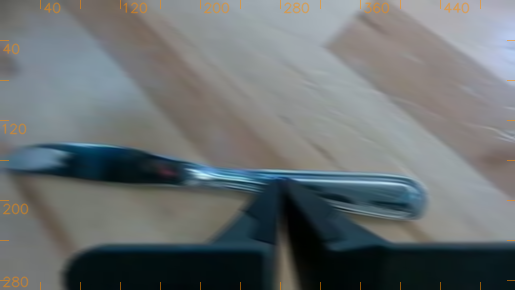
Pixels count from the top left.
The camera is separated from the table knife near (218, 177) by thirteen centimetres.
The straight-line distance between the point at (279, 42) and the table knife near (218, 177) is eight centimetres.
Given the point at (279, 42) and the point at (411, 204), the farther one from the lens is the point at (279, 42).
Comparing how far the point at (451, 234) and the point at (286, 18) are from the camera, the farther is the point at (286, 18).
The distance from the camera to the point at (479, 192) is twelve centimetres.
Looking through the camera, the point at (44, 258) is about thirteen centimetres away.
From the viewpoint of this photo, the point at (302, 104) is fourteen centimetres away.
